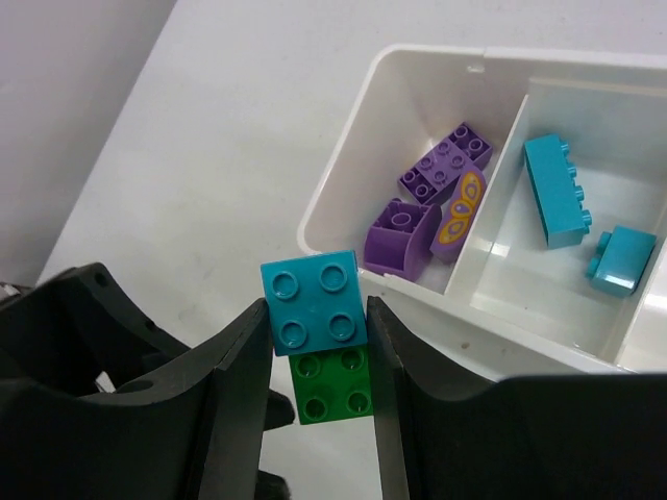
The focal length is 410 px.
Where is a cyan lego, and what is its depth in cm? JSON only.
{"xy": [314, 296], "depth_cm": 13.8}
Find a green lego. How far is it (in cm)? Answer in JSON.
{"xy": [329, 379], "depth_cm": 14.8}
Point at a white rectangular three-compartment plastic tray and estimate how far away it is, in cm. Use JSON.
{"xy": [515, 309], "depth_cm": 26.6}
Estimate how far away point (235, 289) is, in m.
0.385
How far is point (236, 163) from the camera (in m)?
0.429
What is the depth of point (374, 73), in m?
0.259
